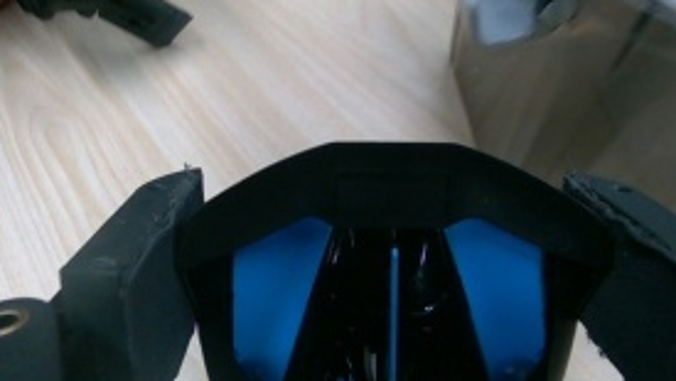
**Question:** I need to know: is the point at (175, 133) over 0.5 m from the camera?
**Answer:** Nope.

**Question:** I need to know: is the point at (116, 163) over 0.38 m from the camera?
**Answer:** Nope.

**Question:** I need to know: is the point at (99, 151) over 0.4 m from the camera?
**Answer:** Nope.

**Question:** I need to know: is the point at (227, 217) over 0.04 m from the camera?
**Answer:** Yep.

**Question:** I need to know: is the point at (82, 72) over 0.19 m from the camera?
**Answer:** Yep.

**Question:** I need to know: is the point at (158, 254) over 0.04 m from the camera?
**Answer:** Yep.

